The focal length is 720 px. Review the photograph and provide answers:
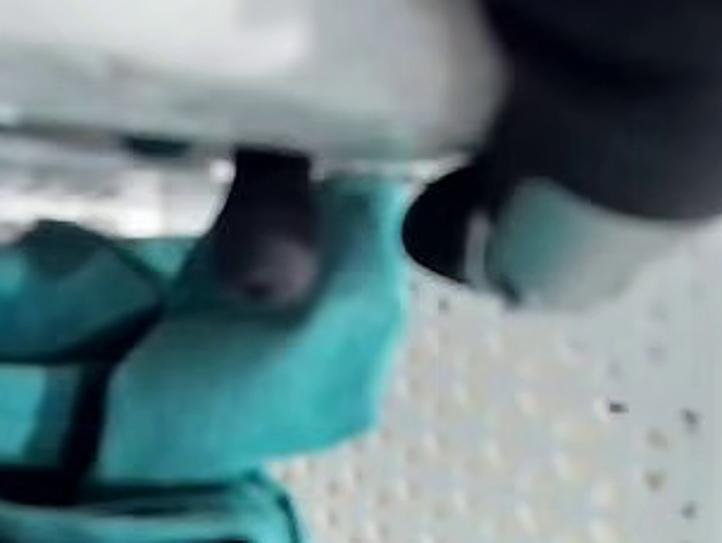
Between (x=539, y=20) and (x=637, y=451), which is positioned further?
(x=637, y=451)

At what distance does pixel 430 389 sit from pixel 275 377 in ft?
0.348

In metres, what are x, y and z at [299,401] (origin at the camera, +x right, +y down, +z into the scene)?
(-0.011, 0.022, 0.128)

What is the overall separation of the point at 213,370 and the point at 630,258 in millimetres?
68

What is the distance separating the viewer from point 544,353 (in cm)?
20.8

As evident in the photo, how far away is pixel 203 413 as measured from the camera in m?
0.126

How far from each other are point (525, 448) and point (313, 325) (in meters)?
0.112

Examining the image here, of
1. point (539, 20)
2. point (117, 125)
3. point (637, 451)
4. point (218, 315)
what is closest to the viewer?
point (539, 20)

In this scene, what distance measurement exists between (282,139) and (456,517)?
6.44 inches

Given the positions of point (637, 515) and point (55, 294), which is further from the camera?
point (637, 515)

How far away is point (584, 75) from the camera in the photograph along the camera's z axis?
6.7cm

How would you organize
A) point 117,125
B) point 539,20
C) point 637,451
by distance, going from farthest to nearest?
point 637,451
point 117,125
point 539,20

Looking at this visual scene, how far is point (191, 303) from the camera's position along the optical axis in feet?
0.410

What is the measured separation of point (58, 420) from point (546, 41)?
4.18 inches

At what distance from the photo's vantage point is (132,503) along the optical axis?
12.5 cm

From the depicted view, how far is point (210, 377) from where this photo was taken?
0.411 ft

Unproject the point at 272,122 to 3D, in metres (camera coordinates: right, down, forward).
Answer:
(-0.010, -0.017, 0.083)

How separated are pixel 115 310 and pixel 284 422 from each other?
1.55 inches

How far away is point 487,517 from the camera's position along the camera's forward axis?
22.2 cm

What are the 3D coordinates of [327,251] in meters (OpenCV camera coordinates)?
(-0.006, -0.004, 0.122)

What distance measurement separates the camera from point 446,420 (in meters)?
0.224

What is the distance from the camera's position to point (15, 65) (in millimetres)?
58

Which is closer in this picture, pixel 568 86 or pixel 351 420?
pixel 568 86
